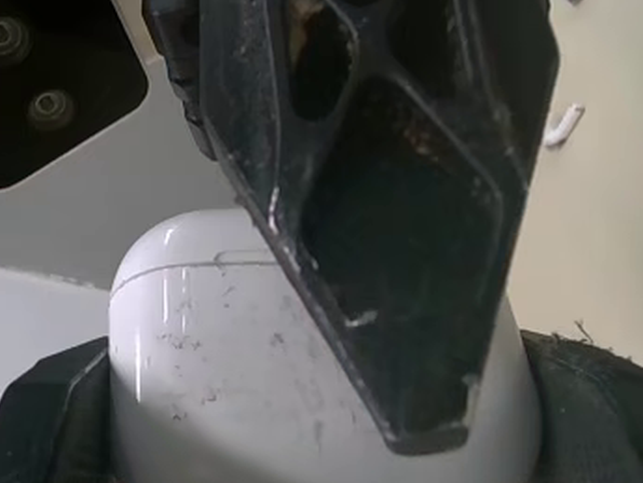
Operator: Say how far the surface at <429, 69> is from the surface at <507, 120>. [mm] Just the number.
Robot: 8
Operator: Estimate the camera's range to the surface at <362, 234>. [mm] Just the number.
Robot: 65
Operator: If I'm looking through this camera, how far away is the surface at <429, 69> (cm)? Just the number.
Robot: 6.6
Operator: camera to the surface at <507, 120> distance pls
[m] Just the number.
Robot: 0.066
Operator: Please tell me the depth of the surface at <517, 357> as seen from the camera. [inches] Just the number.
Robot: 3.5
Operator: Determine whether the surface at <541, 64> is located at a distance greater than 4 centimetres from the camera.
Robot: Yes.
